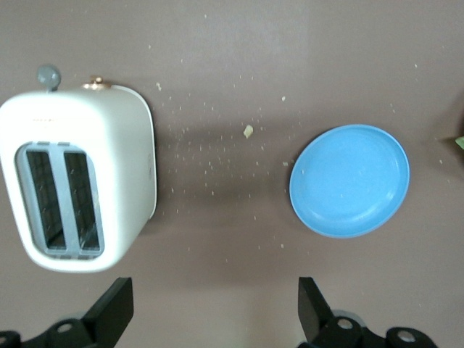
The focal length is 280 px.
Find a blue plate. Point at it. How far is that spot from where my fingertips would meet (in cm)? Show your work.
Where the fingertips would meet: at (216, 283), depth ≈ 16.4 cm
Blue plate: at (350, 177), depth ≈ 48.0 cm
Ahead = object depth - fingertip depth = 48.0 - 16.4 = 31.6 cm
Right of the fingertips ≈ 20.9 cm
Down from the fingertips ≈ -6.1 cm
Total distance = √(ahead² + right² + down²) = √(31.6² + 20.9² + (-6.1)²) = 38.4 cm
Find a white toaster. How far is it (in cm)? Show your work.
Location: (77, 146)
Edge pixels: (65, 90), (103, 269)
Size in the image = √((103 - 65)² + (269 - 90)²) = 183 px
Real size ≈ 21.8 cm
Distance = focal length · real size / size in the image = 280 · 21.8 / 183 = 33.4 cm
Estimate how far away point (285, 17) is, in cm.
40.5
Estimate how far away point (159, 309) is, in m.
0.582
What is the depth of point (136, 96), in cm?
41.5
